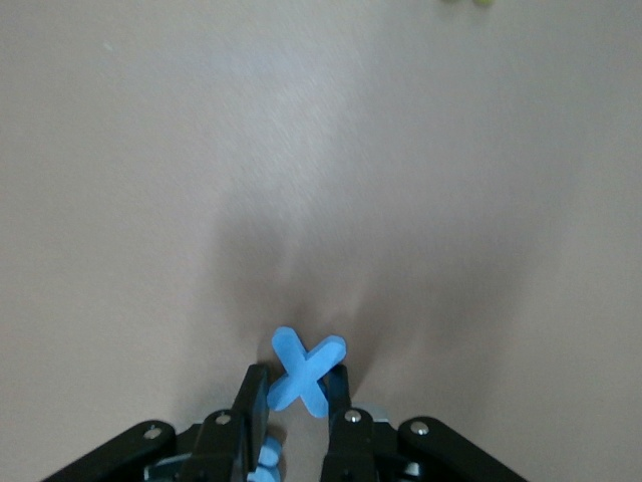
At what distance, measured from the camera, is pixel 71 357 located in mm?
158

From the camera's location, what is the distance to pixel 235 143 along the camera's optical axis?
15.2cm

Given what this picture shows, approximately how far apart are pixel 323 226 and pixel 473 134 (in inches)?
2.71

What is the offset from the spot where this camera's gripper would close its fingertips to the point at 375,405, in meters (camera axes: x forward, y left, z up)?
(-0.007, -0.032, -0.006)

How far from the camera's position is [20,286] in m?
0.156

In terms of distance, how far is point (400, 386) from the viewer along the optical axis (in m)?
0.157

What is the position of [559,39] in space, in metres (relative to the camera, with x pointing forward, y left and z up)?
(0.149, -0.091, 0.078)

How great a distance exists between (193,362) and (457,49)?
162 millimetres

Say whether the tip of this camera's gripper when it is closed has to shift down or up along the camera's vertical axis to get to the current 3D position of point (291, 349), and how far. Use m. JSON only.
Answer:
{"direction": "up", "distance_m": 0.019}

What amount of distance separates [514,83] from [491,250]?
0.214ft

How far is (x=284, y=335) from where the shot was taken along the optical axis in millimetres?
150

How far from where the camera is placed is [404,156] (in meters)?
0.151

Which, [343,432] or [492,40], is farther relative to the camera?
[492,40]

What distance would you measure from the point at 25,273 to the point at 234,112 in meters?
0.107

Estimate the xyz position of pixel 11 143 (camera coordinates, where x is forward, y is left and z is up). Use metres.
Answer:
(0.153, 0.124, 0.040)

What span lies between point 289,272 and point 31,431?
0.126 m

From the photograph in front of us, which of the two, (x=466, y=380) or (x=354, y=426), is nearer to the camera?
(x=354, y=426)

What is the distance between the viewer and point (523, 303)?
15.4 cm

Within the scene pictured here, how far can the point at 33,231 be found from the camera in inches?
6.09

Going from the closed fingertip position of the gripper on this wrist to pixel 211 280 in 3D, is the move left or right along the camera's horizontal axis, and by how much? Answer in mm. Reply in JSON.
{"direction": "left", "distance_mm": 34}

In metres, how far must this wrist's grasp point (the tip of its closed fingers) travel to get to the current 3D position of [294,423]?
0.015

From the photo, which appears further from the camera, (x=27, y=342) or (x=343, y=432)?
(x=27, y=342)

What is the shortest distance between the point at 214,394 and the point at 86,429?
5.6cm

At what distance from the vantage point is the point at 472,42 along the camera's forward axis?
149 millimetres

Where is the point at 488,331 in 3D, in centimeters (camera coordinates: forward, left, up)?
(15.5, -6.6, -3.6)
